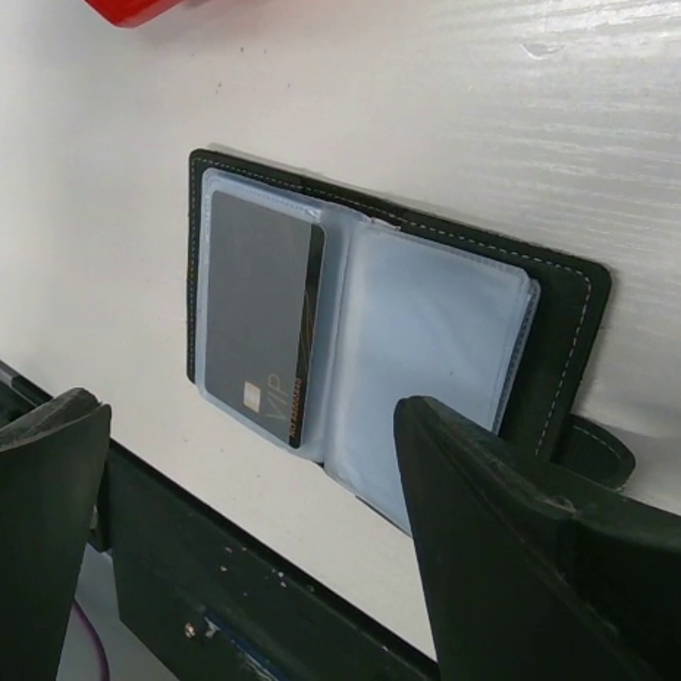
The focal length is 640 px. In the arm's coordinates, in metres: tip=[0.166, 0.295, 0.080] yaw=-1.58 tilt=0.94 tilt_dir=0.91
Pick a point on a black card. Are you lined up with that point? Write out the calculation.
Black card: pixel (266, 247)
Going straight down, the gripper lands at: (405, 338)
Gap right in the image ≈ -0.056 m
Gap up in the image ≈ 0.017 m
Image right, in the arm's axes = (cos(yaw), sin(yaw)) = (cos(-1.58), sin(-1.58)) = (-0.009, -1.000)
Image up, in the arm's axes = (-sin(yaw), cos(yaw)) = (1.000, -0.009)
Move = gap right × image right + gap up × image up = -0.056 × (-0.009, -1.000) + 0.017 × (1.000, -0.009) = (0.018, 0.056) m
Goal = tip + move = (0.166, 0.295) + (0.018, 0.056) = (0.184, 0.351) m
Distance to move = √(0.018² + 0.056²) = 0.059 m
Lined up (within 0.02 m)? 0.059 ≥ 0.02, so no
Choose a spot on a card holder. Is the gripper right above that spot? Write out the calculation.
Card holder: pixel (408, 263)
Going straight down, the gripper lands at: (405, 338)
Gap right in the image ≈ -0.001 m
Gap up in the image ≈ 0.023 m
Image right, in the arm's axes = (cos(yaw), sin(yaw)) = (cos(-1.58), sin(-1.58)) = (-0.009, -1.000)
Image up, in the arm's axes = (-sin(yaw), cos(yaw)) = (1.000, -0.009)
Move = gap right × image right + gap up × image up = -0.001 × (-0.009, -1.000) + 0.023 × (1.000, -0.009) = (0.023, 0.001) m
Goal = tip + move = (0.166, 0.295) + (0.023, 0.001) = (0.189, 0.296) m
Distance to move = √(0.023² + 0.001²) = 0.023 m
Lined up (within 0.02 m)? 0.023 ≥ 0.02, so no
